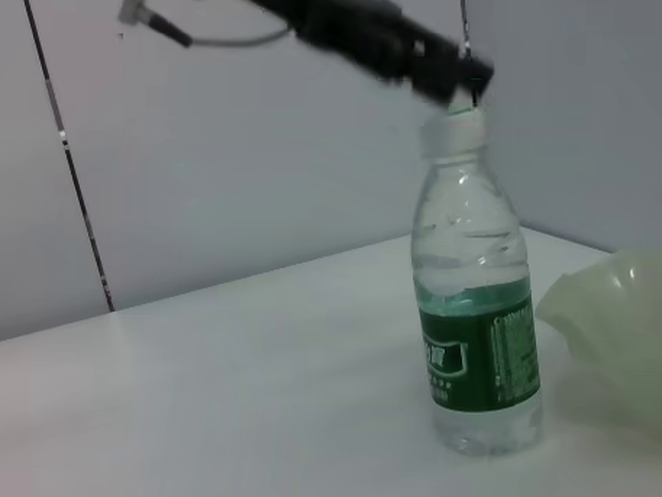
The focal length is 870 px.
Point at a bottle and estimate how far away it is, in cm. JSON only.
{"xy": [467, 241], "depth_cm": 42.9}
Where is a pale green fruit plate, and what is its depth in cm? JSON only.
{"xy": [651, 318], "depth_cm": 55.5}
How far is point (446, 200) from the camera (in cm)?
43.1
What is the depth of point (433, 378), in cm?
46.6
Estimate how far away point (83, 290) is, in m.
0.821
